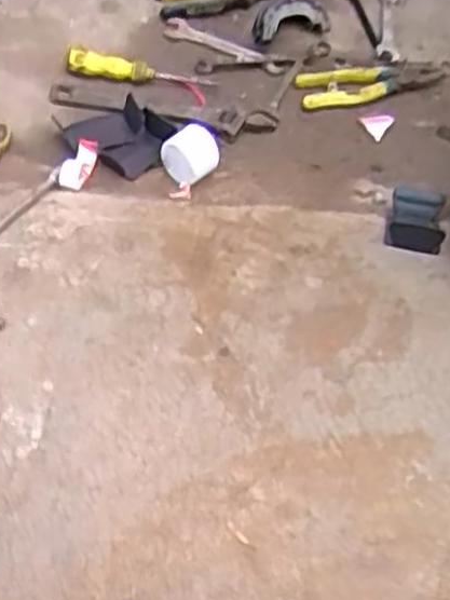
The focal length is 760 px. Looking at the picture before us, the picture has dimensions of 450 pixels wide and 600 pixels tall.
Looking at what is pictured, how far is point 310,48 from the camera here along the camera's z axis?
1081 mm

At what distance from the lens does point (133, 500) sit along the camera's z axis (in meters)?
0.59

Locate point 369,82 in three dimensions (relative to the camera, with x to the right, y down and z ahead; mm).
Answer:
(181, -271, 1065)

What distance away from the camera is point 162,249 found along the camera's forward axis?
825mm

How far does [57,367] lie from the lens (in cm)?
68.9

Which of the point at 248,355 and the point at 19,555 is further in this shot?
the point at 248,355

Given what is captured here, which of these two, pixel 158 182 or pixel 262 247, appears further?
pixel 158 182

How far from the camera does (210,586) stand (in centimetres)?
54.1

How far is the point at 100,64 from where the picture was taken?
1.04 metres

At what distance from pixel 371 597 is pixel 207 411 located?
0.681 ft

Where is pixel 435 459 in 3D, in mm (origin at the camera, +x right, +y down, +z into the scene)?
(175, 135, 643)

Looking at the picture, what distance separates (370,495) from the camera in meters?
0.61

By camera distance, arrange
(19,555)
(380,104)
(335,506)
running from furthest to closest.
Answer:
1. (380,104)
2. (335,506)
3. (19,555)

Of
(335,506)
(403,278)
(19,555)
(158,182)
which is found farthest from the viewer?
(158,182)

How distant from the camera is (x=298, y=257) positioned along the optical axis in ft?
2.75

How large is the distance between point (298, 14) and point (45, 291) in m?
0.56

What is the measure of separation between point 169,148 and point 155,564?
0.53 meters

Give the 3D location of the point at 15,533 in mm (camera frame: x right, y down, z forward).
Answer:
(-164, 182, 560)

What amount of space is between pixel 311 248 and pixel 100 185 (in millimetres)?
273

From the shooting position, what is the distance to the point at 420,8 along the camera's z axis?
1.13 meters

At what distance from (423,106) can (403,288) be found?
1.153ft

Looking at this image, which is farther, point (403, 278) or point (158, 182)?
point (158, 182)

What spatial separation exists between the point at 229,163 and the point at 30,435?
46.8 cm
